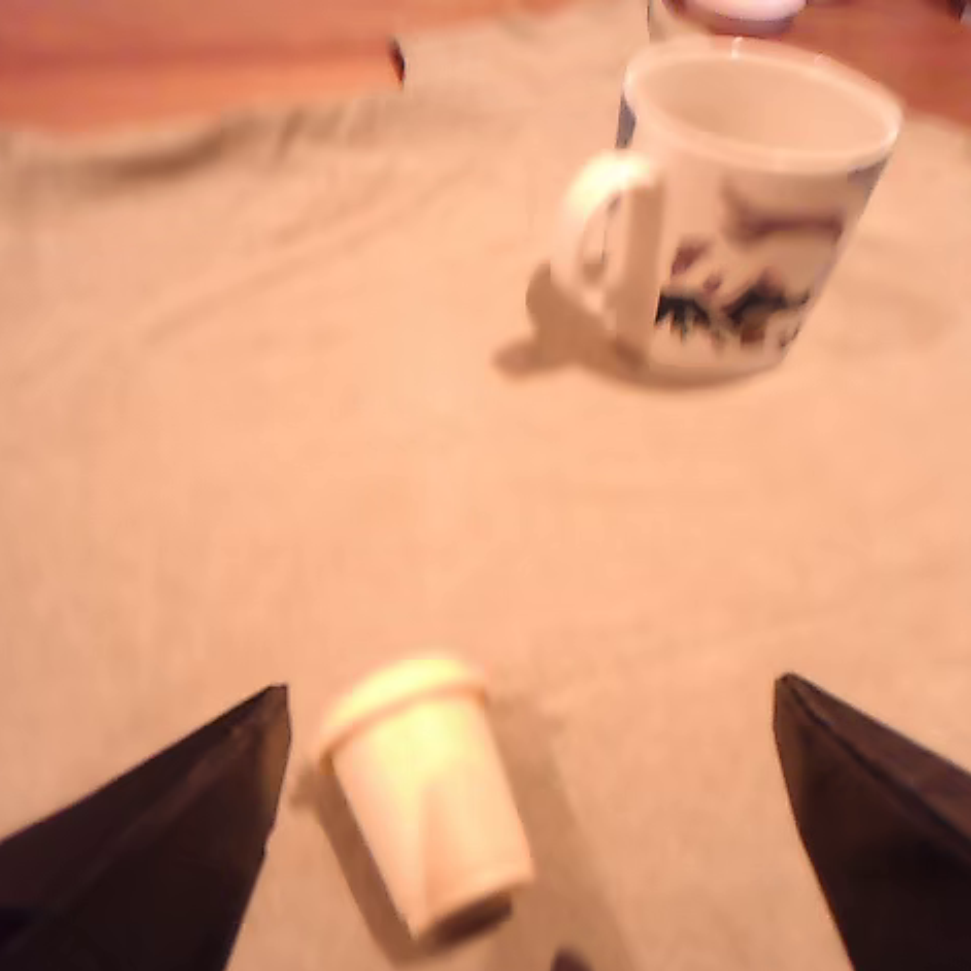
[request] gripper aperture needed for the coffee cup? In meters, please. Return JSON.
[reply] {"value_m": 0.076}
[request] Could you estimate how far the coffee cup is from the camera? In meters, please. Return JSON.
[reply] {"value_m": 0.259}
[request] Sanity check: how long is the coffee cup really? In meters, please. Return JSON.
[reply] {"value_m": 0.111}
